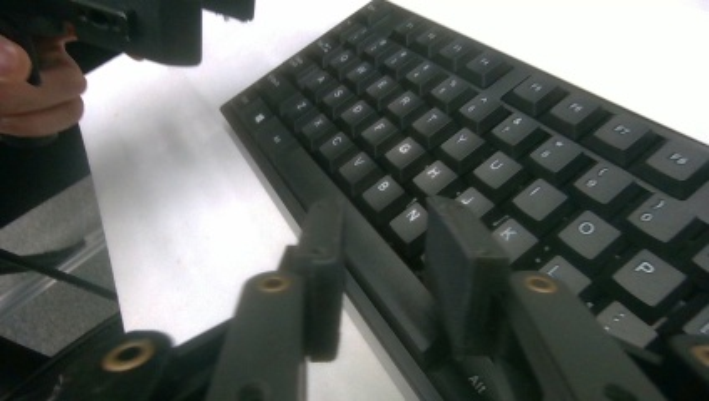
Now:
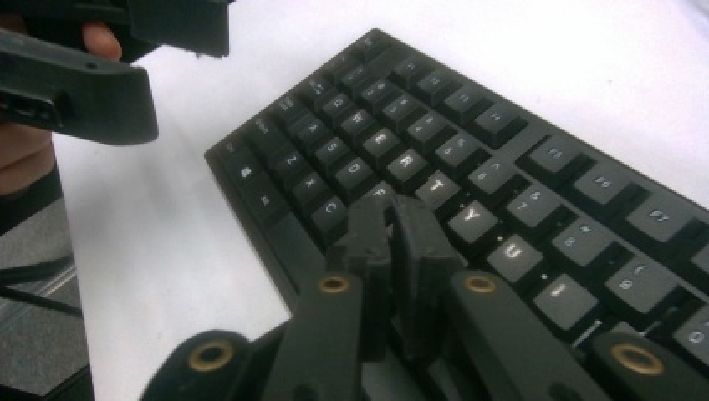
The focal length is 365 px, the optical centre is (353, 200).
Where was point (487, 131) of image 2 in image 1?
[476, 73]
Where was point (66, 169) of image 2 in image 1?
[88, 129]
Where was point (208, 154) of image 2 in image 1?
[223, 108]
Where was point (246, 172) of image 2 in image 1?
[260, 118]
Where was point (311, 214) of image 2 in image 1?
[319, 147]
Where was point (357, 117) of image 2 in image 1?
[360, 69]
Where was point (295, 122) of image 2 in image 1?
[304, 76]
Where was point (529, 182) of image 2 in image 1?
[512, 112]
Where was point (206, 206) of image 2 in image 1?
[221, 154]
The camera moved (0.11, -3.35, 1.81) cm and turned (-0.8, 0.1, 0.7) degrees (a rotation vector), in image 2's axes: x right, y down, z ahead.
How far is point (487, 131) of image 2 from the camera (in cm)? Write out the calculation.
In image 1: (476, 73)
Lens distortion: small
Corrected for the turn = (476, 73) rotated by (0.8, -0.1, -0.7) degrees = (474, 66)
Parallax in y = 66 − 131 = -65 px
Pixels from centre = 66 − 200 = -134 px
Depth = (focal length × move down − pixels from centre × move ahead) / parallax = (365 × (-3.35) − (-134) × 1.81) / (-65) = (-1222.75 − (-242.54)) / (-65) = -980.21 / (-65) = 15.1 cm
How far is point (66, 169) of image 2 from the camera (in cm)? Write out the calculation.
In image 1: (88, 129)
Lens distortion: small
Corrected for the turn = (88, 129) rotated by (0.8, -0.1, -0.7) degrees = (85, 127)
Parallax in y = 127 − 169 = -42 px
Pixels from centre = 127 − 200 = -73 px
Depth = (focal length × move down − pixels from centre × move ahead) / parallax = (365 × (-3.35) − (-73) × 1.81) / (-42) = (-1222.75 − (-132.13)) / (-42) = -1090.62 / (-42) = 26.0 cm
